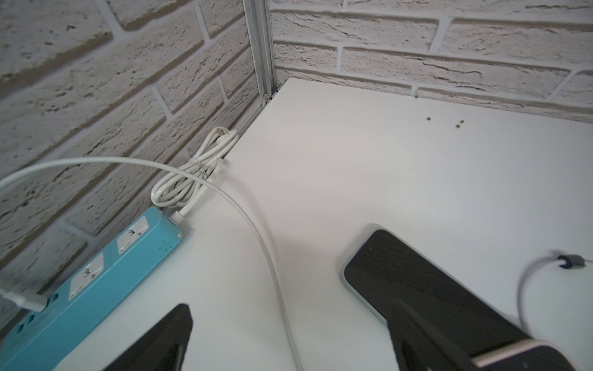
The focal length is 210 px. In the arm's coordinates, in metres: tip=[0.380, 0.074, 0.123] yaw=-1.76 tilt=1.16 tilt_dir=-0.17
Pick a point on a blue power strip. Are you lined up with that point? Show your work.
Blue power strip: at (96, 279)
Spot straight below the gripper: (299, 338)
Gap right in the image ≈ -0.188 m
Gap up in the image ≈ 0.042 m
Image right, in the arm's axes = (cos(yaw), sin(yaw)) = (cos(-1.76), sin(-1.76)) = (-0.188, -0.982)
Image up, in the arm's axes = (-sin(yaw), cos(yaw)) = (0.982, -0.188)
Move = gap right × image right + gap up × image up = -0.188 × (-0.188, -0.982) + 0.042 × (0.982, -0.188) = (0.077, 0.177) m
New position = tip + move = (0.380, 0.074) + (0.077, 0.177) = (0.457, 0.251) m
Length of the move = √(0.077² + 0.177²) = 0.193 m
Lined up (within 0.02 m)? 0.193 ≥ 0.02, so no
